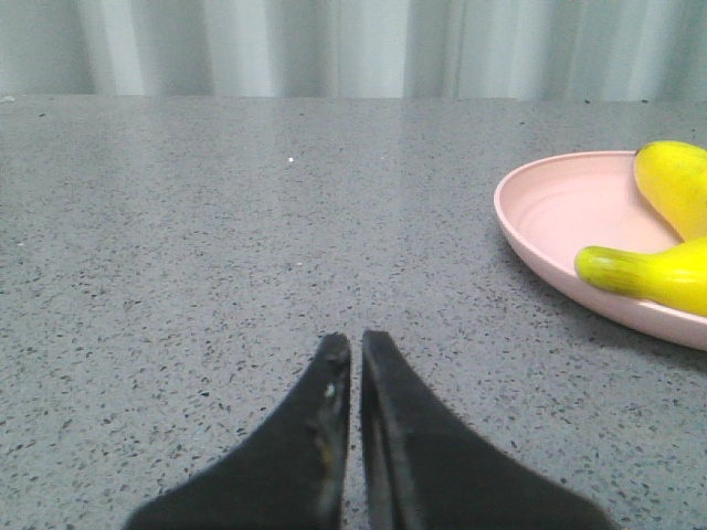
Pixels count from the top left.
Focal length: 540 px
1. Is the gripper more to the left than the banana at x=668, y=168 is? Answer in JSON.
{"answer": true}
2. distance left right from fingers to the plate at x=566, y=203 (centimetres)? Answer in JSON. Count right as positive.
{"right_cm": 13.6}
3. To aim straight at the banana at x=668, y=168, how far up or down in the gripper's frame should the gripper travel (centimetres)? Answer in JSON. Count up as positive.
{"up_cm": 0.3}
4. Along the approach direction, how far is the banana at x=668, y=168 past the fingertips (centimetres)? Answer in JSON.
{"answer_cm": 20.2}
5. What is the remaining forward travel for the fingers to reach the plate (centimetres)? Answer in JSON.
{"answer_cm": 23.1}
